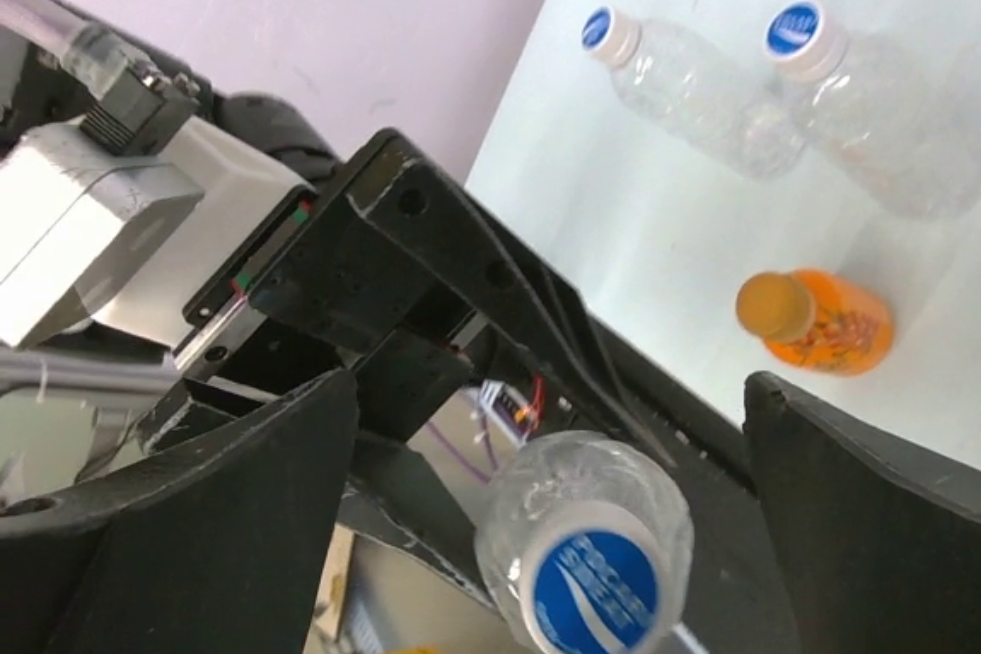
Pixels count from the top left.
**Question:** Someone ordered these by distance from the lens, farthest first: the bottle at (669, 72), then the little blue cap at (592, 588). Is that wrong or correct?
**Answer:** correct

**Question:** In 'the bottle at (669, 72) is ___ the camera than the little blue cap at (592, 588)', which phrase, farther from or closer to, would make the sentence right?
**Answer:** farther from

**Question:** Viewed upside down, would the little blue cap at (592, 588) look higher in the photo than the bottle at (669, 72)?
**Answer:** yes

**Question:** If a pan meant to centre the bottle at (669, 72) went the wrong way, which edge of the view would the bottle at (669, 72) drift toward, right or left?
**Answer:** right

